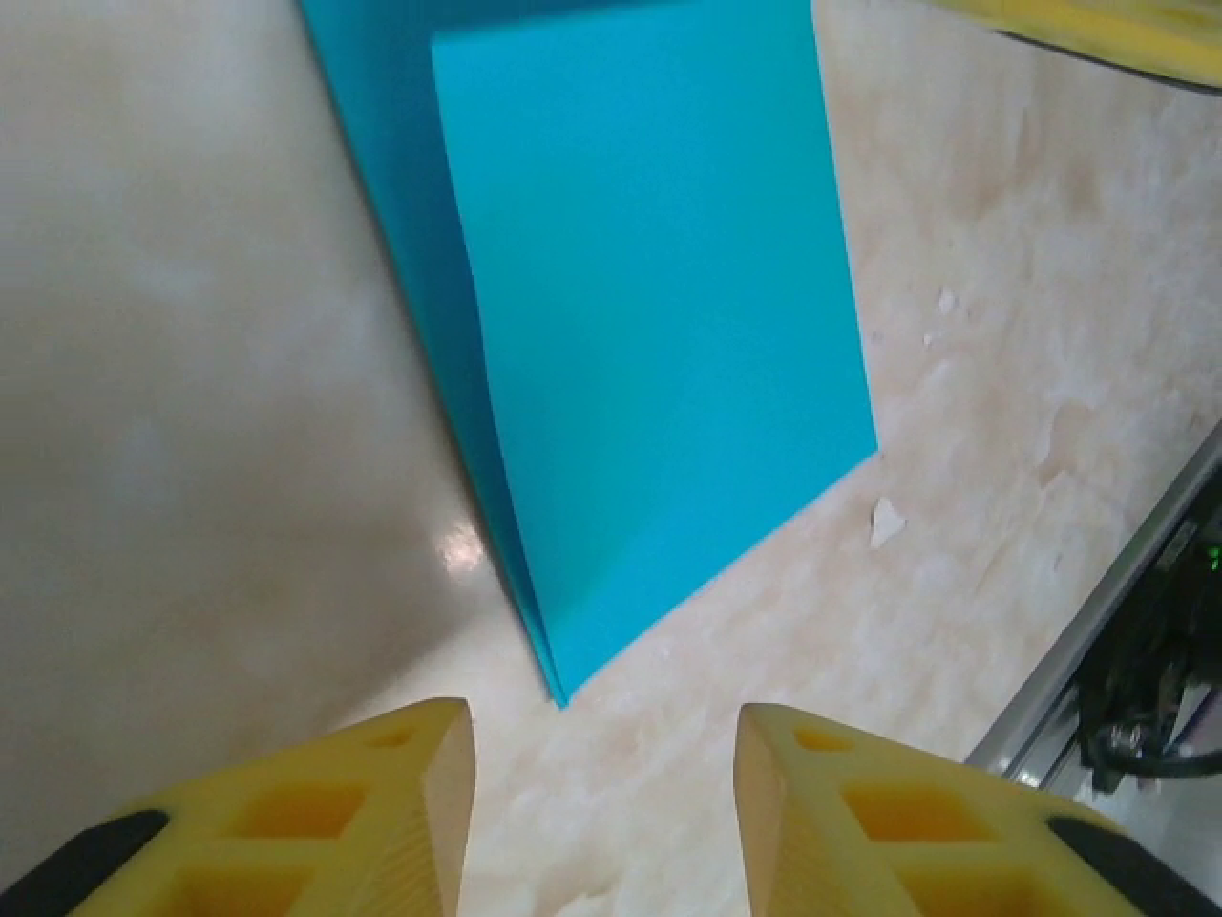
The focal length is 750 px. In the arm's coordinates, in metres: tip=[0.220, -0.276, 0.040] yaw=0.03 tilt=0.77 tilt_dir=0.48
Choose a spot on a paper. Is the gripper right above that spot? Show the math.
Paper: pixel (652, 327)
Where the gripper would land: (486, 669)
Offset right in the image ≈ 0.031 m
Offset up in the image ≈ 0.051 m
Image right, in the arm's axes = (cos(yaw), sin(yaw)) = (cos(0.03), sin(0.03)) = (1.000, 0.030)
Image up, in the arm's axes = (-sin(yaw), cos(yaw)) = (-0.030, 1.000)
Move = offset right * image right + offset up * image up = 0.031 * (1.000, 0.030) + 0.051 * (-0.030, 1.000) = (0.029, 0.052) m
Target = tip + move = (0.220, -0.276) + (0.029, 0.052) = (0.249, -0.224) m
Length of the move = sqrt(0.029^2 + 0.052^2) = 0.060 m
Lined up (within 0.02 m)? 0.060 >= 0.02, so no
